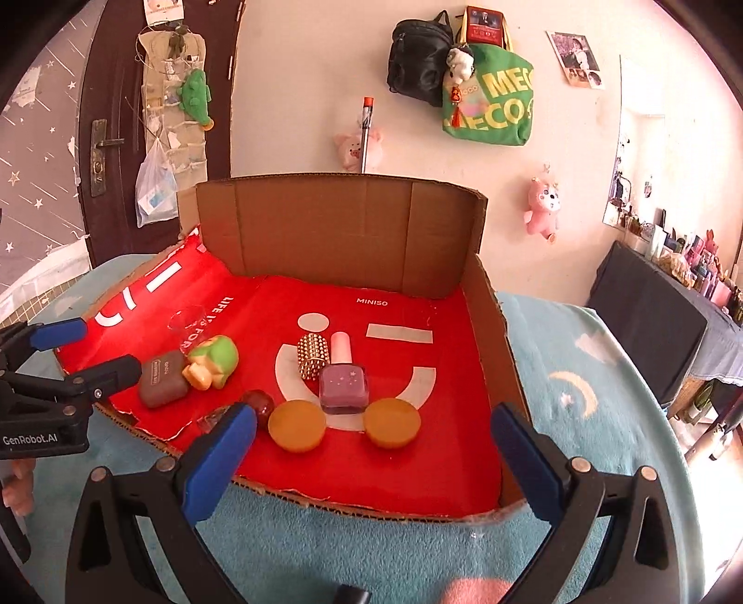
Prompt: If every pixel's x is replaced by the image width minus x, which side of the purple nail polish bottle at (344, 384) does the green-and-yellow toy land on, left or right?
Response: right

Prompt: Hauling the purple nail polish bottle at (344, 384) over to the green-and-yellow toy, which side of the purple nail polish bottle at (344, 384) is the trailing side, left or right?
Response: right

